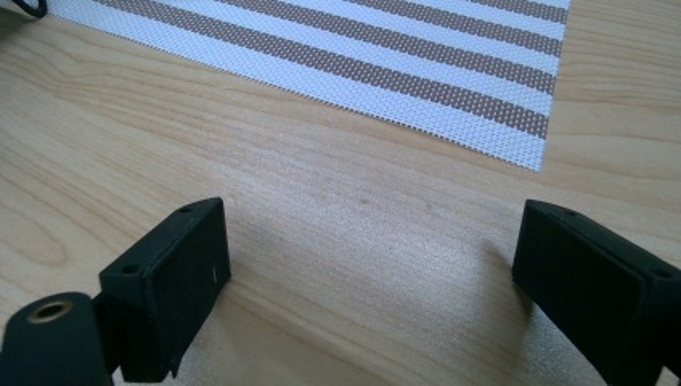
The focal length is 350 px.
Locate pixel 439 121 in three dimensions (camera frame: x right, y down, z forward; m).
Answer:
(0.037, -0.027, 0.127)

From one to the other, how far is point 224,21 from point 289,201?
96 mm

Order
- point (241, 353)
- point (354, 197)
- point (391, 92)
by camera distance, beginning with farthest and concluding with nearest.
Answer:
point (391, 92), point (354, 197), point (241, 353)

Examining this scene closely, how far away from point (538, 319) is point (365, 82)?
9.9 cm

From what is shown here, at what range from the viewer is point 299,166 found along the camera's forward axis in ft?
0.393

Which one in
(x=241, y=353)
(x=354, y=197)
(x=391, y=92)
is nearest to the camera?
(x=241, y=353)

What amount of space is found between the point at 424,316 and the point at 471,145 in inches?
2.42

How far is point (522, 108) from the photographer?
130 mm

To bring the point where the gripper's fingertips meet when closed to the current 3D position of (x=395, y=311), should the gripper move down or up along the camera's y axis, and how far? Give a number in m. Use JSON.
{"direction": "down", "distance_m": 0.024}

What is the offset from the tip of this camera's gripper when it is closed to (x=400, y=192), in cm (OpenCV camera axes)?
(1.1, -0.9, 0.2)

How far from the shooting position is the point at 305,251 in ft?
0.346

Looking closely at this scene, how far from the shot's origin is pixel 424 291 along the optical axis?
10.0 cm

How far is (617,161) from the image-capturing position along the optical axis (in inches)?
4.74

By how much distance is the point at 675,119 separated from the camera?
129 mm

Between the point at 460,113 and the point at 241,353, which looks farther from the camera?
the point at 460,113

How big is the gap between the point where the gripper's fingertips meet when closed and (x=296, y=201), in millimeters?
24

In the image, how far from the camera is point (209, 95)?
0.443ft

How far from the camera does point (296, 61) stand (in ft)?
0.467

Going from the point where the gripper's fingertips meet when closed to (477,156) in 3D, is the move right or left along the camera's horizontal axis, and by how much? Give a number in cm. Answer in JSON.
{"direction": "right", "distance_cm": 3.9}

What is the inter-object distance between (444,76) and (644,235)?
86 millimetres

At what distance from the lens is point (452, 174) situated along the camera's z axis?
0.386ft

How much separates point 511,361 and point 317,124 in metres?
0.095

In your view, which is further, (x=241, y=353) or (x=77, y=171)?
(x=77, y=171)

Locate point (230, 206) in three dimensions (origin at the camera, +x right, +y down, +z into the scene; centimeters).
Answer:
(-3.5, 0.4, 11.3)

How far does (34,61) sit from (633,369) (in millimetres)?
214

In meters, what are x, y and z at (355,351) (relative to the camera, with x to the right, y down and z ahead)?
(0.004, 0.042, 0.092)
